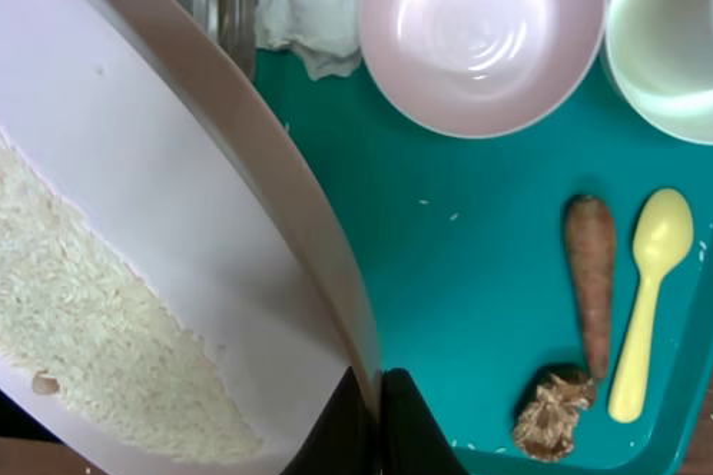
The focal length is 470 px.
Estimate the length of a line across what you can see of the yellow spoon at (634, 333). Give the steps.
Real size ≈ 15.4 cm
Opposite edges: (610, 416), (677, 192)
Apparent size = sqrt((677 - 610)^2 + (416 - 192)^2) = 234 px
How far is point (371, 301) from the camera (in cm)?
31.9
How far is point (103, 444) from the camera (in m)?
0.15
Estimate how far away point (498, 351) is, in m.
0.32
